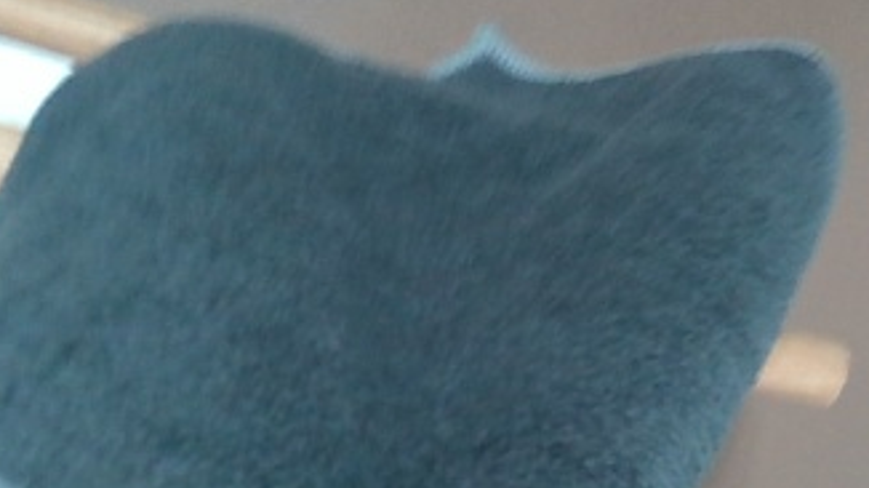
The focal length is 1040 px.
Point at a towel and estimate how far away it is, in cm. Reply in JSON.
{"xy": [387, 356], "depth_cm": 15.6}
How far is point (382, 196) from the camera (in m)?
0.186
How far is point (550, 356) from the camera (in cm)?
16.2
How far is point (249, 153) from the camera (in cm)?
17.7
